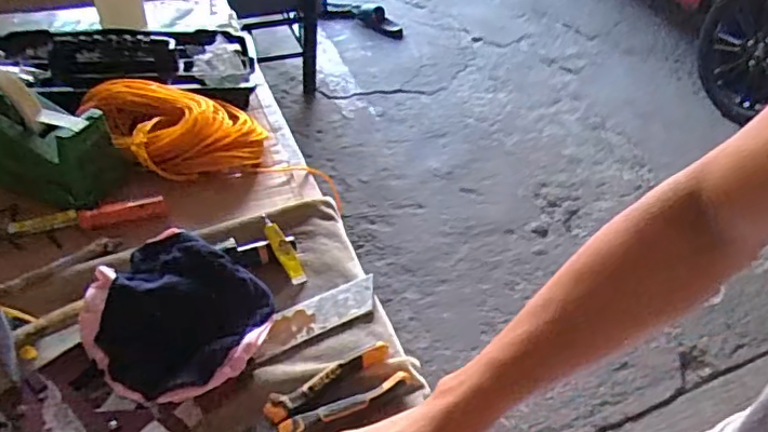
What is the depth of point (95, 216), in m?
0.622
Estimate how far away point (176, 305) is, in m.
0.495
